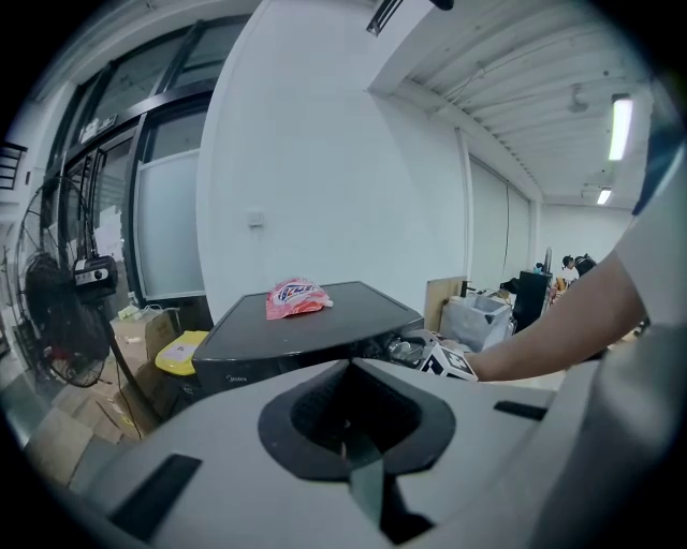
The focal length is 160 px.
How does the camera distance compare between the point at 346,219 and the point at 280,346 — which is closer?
the point at 280,346

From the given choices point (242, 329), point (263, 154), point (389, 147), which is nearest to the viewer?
point (242, 329)

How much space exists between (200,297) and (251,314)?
106.8cm

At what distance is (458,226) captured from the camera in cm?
137.5

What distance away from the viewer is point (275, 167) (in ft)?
2.734

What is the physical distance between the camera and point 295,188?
897mm

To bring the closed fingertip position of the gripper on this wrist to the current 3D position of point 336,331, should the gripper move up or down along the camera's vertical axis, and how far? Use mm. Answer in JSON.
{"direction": "down", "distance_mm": 82}

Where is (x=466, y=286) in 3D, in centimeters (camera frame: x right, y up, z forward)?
(120.0, -9.8, 139.0)

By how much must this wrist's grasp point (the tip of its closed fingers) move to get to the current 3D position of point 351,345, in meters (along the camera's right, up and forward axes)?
(0.005, -0.101, 0.237)

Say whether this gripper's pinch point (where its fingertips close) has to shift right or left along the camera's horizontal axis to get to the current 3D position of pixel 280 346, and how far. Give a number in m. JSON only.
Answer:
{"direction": "left", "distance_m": 0.152}

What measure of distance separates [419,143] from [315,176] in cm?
98.6

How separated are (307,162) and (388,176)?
0.579m

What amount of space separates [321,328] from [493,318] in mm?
1293

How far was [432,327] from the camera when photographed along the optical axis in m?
1.464

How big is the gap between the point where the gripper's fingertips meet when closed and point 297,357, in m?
0.258

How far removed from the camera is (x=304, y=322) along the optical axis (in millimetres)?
439

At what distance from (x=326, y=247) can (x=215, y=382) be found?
891 millimetres

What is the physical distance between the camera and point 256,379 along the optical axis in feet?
0.969

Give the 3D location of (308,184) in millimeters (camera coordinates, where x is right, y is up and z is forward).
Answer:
(-230, 576, 916)

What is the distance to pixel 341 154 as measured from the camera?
93.2 cm

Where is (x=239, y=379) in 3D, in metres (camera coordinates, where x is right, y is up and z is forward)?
(-0.232, -0.225, 0.284)

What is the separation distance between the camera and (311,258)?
1013 millimetres

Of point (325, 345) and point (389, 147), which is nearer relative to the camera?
point (325, 345)

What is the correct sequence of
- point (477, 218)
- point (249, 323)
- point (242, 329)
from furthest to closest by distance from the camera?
1. point (477, 218)
2. point (249, 323)
3. point (242, 329)

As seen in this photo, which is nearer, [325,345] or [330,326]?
[325,345]

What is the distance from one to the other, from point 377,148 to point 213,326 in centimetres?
195.8

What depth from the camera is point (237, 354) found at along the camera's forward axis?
0.964 feet
